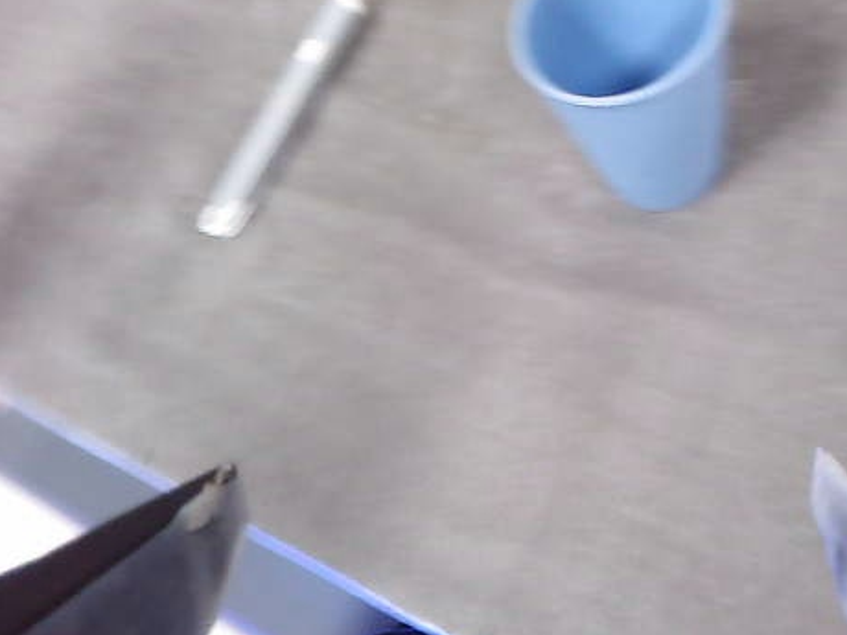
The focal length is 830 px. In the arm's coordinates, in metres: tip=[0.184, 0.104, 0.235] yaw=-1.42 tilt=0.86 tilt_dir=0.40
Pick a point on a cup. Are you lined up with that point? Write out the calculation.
Cup: pixel (623, 21)
Where the gripper would land if lowered straight down: (683, 633)
Error right in the picture ≈ -0.002 m
Error up in the picture ≈ 0.247 m
Picture right, in the arm's axes = (cos(yaw), sin(yaw)) = (cos(-1.42), sin(-1.42)) = (0.150, -0.989)
Picture up, in the arm's axes = (-sin(yaw), cos(yaw)) = (0.989, 0.150)
Move = error right * picture right + error up * picture up = -0.002 * (0.150, -0.989) + 0.247 * (0.989, 0.150) = (0.244, 0.039) m
Target = tip + move = (0.184, 0.104) + (0.244, 0.039) = (0.428, 0.143) m
Distance to move = sqrt(0.244^2 + 0.039^2) = 0.247 m
Lined up (within 0.02 m)? 0.247 >= 0.02, so no
